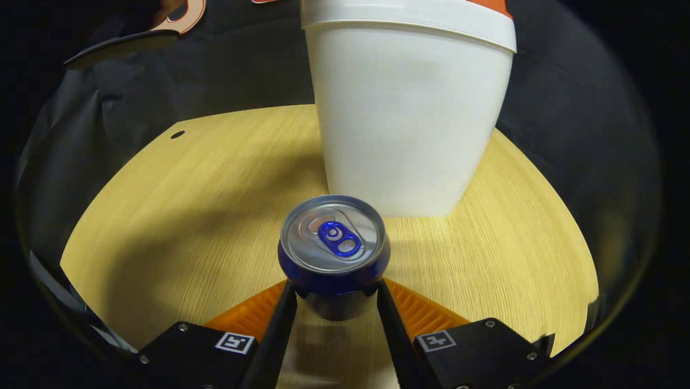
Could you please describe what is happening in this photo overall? A gripper with black and orange fingers is positioned around a dark blue drinks can with a silver top. Behind the can stands a tall white container with an orange part at its top. They are on a light wood-look surface with dark material around it.
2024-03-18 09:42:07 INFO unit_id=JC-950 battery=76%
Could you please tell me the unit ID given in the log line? The unit ID is JC-950.
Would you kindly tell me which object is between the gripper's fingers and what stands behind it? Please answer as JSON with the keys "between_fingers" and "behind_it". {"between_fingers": "blue drinks can with a silver top", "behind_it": "tall white container"}
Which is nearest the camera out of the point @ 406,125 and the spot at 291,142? The point @ 406,125.
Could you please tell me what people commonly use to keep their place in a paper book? A bookmark.
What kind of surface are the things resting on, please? They are resting on a light, wood-look tabletop.
